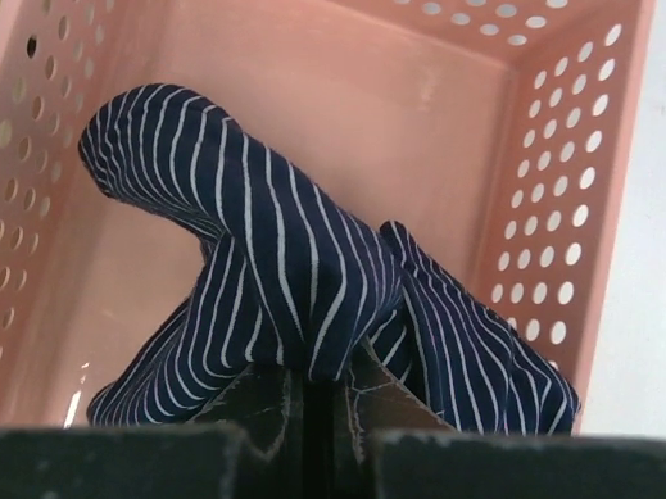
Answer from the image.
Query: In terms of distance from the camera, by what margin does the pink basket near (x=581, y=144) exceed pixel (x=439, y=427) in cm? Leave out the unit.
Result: 14.5
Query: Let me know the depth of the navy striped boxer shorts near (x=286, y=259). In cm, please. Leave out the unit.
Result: 11.7
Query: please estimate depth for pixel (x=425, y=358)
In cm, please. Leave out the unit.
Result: 13.5
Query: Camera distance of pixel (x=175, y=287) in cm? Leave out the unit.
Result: 24.0
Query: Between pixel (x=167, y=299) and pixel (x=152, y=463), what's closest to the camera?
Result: pixel (x=152, y=463)
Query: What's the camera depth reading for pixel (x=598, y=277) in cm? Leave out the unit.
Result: 19.2
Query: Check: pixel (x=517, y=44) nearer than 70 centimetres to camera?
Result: yes
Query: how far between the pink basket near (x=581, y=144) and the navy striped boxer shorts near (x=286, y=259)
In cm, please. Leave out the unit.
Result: 15.5
